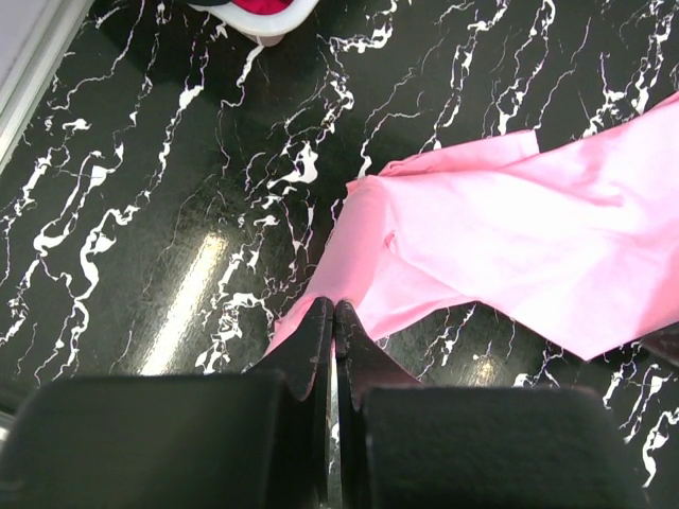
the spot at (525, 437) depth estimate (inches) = 1.3
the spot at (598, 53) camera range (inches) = 17.1
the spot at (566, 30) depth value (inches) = 16.9
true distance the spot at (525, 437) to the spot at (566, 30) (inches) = 20.5
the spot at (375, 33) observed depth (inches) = 15.9
